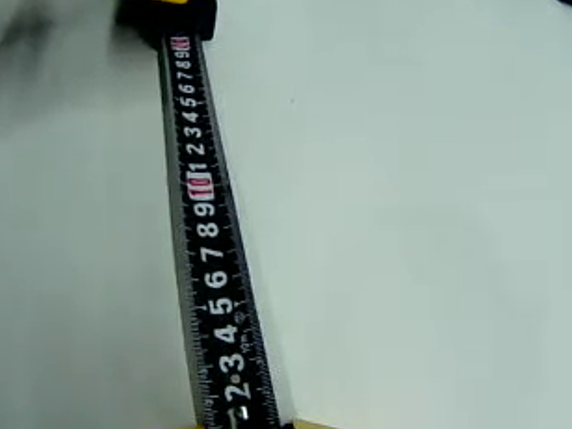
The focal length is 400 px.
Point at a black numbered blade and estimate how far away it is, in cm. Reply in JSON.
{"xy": [227, 355], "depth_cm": 12.4}
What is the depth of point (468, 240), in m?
0.151
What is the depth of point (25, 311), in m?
0.145
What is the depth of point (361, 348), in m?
0.135
